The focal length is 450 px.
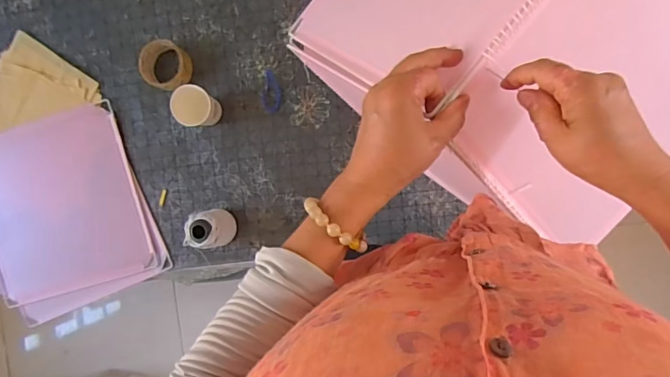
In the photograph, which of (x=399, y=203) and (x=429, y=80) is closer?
(x=429, y=80)

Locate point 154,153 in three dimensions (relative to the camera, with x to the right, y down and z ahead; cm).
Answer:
(-36.3, -6.9, 92.9)

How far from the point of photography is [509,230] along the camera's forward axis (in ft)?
1.186

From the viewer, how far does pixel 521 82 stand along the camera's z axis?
34.7cm

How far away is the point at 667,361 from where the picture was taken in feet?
0.556

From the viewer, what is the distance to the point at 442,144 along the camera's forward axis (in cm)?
34.8

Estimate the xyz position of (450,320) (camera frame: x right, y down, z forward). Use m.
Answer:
(0.057, 0.065, 0.215)

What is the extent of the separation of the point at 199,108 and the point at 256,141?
0.405 feet

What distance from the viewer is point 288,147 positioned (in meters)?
0.890

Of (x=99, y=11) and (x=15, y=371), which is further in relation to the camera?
(x=15, y=371)

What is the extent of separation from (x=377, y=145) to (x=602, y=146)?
0.526 ft

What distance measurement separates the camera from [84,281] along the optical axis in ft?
3.288

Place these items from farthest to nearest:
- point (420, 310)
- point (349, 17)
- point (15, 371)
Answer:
point (15, 371)
point (349, 17)
point (420, 310)

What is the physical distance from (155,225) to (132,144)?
0.564 feet

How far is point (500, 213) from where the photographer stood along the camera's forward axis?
40.6 centimetres

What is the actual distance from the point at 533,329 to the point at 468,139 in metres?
0.219

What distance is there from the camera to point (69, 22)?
3.166 ft

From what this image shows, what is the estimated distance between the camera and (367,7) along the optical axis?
1.934ft

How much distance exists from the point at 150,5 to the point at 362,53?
0.573 m

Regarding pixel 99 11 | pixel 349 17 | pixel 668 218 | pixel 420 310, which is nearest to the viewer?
pixel 420 310

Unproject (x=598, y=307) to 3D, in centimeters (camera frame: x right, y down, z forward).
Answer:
(12.1, 5.4, 19.8)

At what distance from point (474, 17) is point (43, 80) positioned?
877 mm

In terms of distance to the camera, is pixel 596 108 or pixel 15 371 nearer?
pixel 596 108
